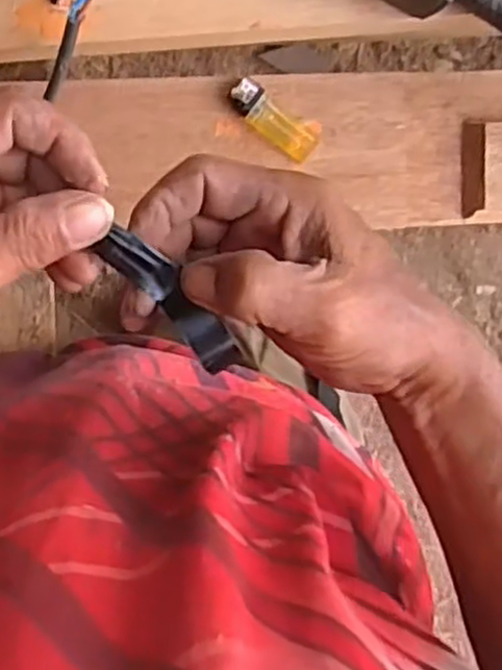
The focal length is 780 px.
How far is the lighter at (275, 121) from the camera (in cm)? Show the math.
Opposite edges: (230, 90), (313, 151)
True span ≈ 6.7 cm
Span in pixels = √((313 - 230)² + (151 - 90)²) = 103 px
Depth = focal length × true span / span in pixels = 780 × 6.7 / 103 = 50.7 cm
